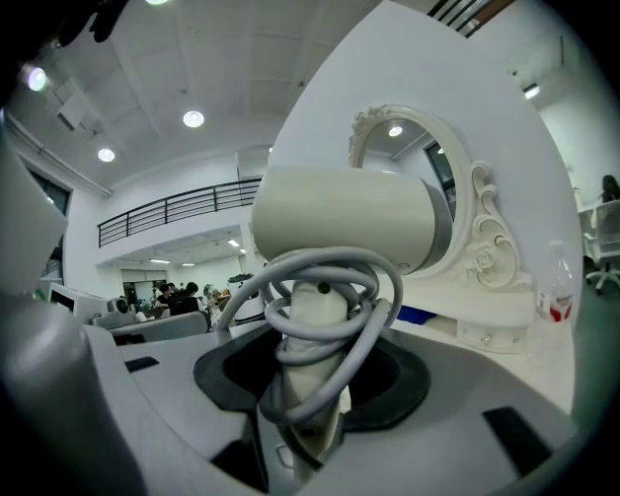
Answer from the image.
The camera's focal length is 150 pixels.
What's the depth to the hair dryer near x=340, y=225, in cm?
8.0 centimetres
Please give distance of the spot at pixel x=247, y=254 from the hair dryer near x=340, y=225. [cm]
392.2 centimetres
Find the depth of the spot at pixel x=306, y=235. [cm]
8.3 centimetres
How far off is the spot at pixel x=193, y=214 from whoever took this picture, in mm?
3500 millimetres
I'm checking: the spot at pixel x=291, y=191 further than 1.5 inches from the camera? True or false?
true
